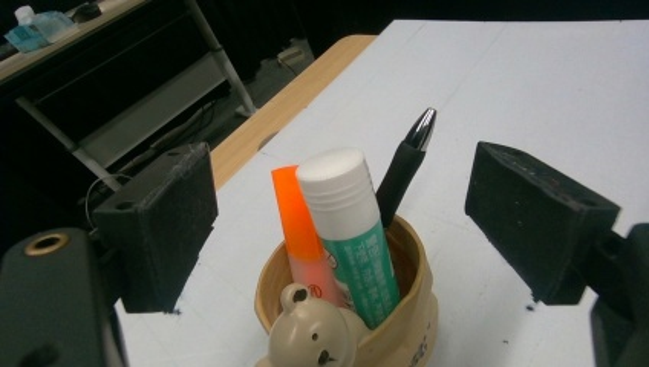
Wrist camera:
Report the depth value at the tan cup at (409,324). 13.1cm.
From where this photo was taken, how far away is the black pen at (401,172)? 13.7cm.
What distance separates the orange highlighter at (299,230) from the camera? 14.1cm.
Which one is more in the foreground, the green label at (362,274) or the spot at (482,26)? The green label at (362,274).
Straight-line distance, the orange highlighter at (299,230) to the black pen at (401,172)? 4.9cm.
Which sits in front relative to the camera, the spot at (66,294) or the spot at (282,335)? The spot at (66,294).
